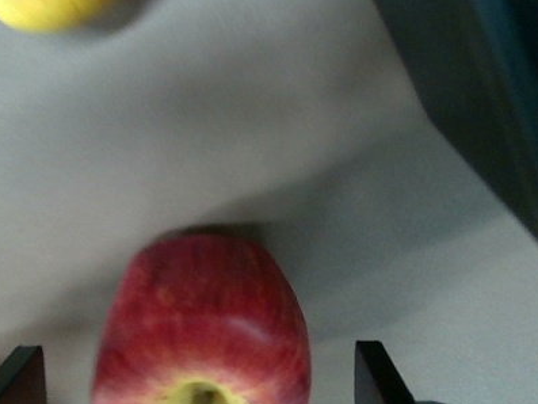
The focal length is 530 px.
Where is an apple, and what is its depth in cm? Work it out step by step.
Pixel: (199, 391)
Endpoints: (98, 354), (309, 354)
Apparent span = 309 - 98 = 211 px
Actual span ≈ 6.0 cm
Distance from the camera = focal length × actual span / apparent span = 530 × 6.0 / 211 = 15.1 cm
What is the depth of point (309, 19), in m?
0.17
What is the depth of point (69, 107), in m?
0.17
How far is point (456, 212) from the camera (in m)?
0.19
